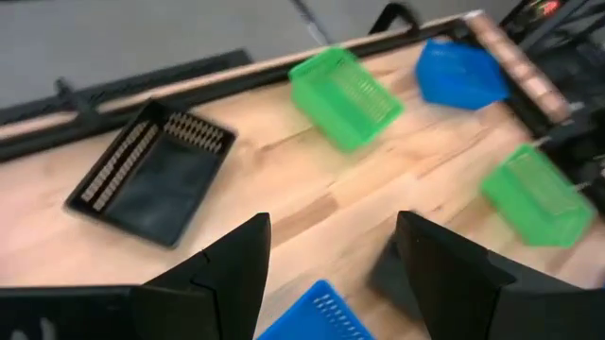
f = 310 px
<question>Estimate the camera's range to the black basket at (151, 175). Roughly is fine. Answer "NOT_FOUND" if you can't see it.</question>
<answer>I'd say 15in.</answer>
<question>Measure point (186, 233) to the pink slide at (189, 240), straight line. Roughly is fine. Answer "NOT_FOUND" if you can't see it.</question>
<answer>NOT_FOUND</answer>
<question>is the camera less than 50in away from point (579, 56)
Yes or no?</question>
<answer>No.</answer>
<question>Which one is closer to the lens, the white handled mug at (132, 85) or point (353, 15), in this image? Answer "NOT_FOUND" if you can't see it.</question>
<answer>NOT_FOUND</answer>
